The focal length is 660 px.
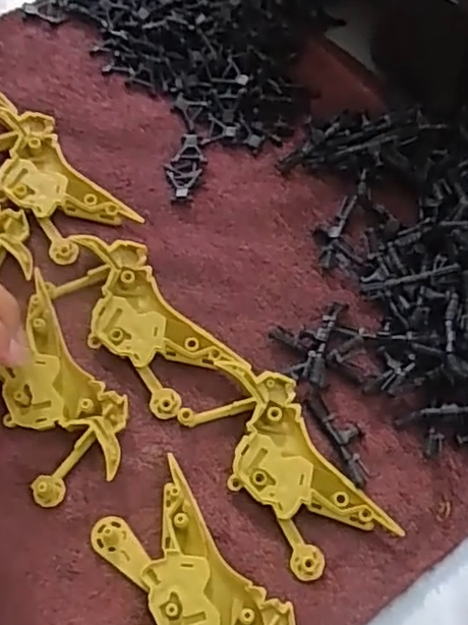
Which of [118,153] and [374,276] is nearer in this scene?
[374,276]

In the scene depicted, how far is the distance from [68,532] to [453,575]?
0.562ft

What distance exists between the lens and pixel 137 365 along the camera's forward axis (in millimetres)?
315

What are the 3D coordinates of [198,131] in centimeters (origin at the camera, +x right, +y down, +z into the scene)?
(-2.0, -10.3, 38.1)

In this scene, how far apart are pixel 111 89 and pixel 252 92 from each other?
3.35 inches

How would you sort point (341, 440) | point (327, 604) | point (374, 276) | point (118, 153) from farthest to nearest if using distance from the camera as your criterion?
point (118, 153) > point (374, 276) > point (341, 440) > point (327, 604)

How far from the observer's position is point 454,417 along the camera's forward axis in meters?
0.303

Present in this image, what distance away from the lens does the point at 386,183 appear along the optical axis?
36.1 centimetres

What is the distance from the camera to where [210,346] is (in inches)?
12.31

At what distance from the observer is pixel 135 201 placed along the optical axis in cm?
35.7

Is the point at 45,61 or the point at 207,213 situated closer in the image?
the point at 207,213

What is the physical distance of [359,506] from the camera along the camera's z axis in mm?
284

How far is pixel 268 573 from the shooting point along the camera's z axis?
275mm

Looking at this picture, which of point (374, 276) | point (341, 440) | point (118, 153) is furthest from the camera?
point (118, 153)

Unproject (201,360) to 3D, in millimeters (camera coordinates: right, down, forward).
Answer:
(-15, 23, 314)

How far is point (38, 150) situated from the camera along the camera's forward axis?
36.4 cm

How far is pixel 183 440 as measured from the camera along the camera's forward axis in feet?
0.997

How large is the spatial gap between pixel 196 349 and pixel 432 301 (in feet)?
0.389

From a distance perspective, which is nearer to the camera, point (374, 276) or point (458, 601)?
point (458, 601)

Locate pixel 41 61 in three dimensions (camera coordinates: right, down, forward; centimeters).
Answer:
(-11.6, -15.1, 40.3)

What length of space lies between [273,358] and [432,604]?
13.2 cm

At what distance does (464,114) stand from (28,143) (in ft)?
0.789

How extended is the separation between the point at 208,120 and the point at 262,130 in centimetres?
3.2
